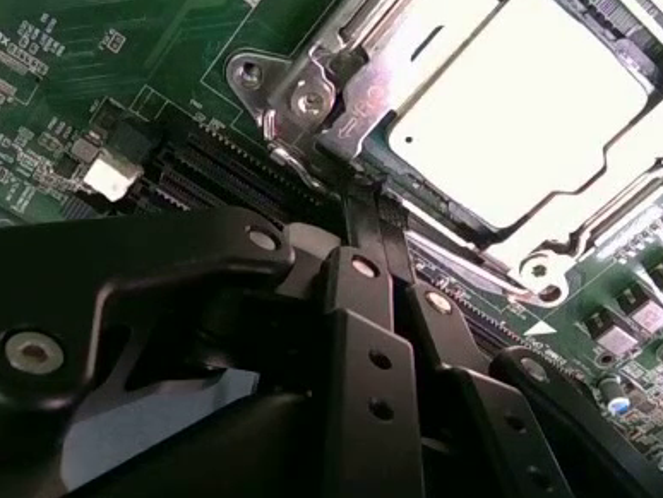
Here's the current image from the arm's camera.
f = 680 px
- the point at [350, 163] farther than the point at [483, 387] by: 47 millimetres.
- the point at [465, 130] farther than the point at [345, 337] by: 45 millimetres.
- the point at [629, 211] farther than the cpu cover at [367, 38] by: 25 millimetres.
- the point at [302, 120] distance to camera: 142 millimetres.
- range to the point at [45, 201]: 155 millimetres.
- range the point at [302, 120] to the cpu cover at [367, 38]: 22 millimetres.
